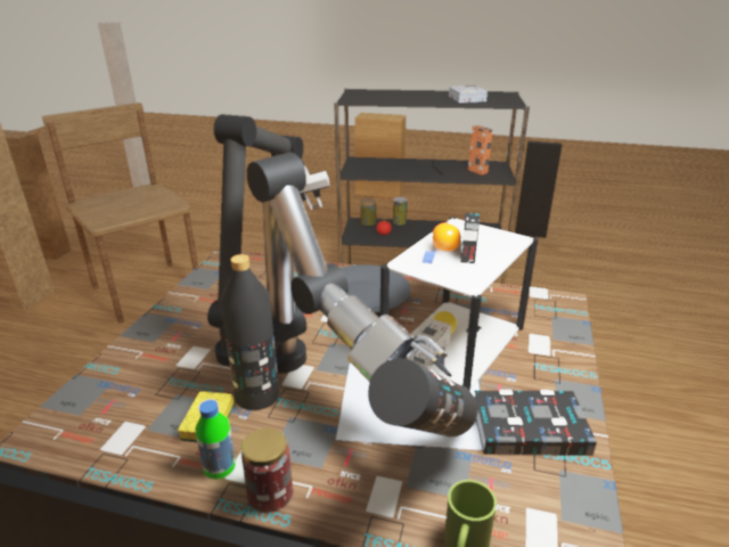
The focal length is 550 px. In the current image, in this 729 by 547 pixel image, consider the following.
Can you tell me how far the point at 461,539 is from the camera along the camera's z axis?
746 mm

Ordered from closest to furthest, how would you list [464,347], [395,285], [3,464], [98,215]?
[3,464] < [464,347] < [395,285] < [98,215]

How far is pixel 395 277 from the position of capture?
58.86 inches

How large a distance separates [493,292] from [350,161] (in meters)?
1.25

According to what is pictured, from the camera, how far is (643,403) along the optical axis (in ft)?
6.58

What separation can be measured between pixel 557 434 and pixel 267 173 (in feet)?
2.23

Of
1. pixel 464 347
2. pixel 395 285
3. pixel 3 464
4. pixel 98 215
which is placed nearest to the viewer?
pixel 3 464

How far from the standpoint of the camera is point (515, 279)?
2.81 metres

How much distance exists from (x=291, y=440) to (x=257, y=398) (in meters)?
0.11

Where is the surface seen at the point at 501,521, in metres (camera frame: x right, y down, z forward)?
(0.214, 0.386, 0.856)

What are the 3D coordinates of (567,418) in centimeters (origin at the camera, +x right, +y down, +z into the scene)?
(37.0, 26.4, 100.1)

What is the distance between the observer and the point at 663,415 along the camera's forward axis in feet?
6.41

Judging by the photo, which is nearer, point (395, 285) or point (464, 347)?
point (464, 347)

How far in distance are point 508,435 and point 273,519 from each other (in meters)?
0.42

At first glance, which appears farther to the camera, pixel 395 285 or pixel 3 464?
pixel 395 285

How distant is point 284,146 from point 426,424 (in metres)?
0.77

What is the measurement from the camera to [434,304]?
1406 mm

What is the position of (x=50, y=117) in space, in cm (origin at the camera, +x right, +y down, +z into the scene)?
(-133.4, -66.1, 233.6)

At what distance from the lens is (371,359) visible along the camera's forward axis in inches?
35.13

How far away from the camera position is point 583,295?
4.732 ft

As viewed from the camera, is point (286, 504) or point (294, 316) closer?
point (286, 504)

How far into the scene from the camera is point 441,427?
790 millimetres

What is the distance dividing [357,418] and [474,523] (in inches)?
13.44
